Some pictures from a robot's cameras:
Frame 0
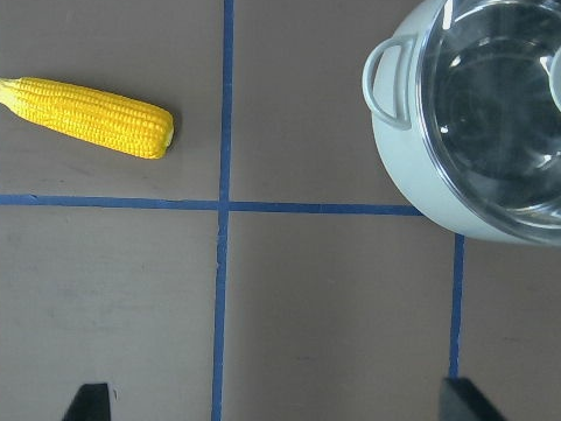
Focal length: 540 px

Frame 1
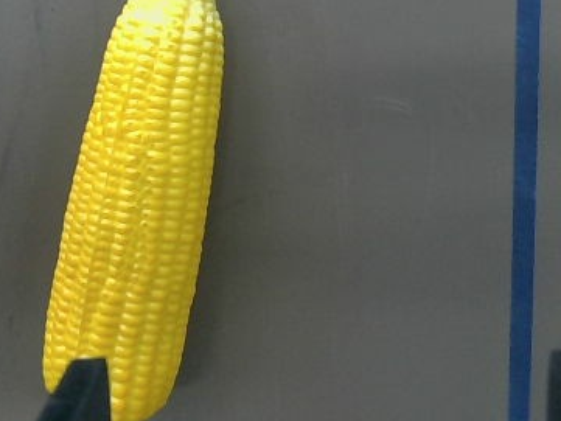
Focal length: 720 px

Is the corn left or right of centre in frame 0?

left

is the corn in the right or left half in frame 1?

left

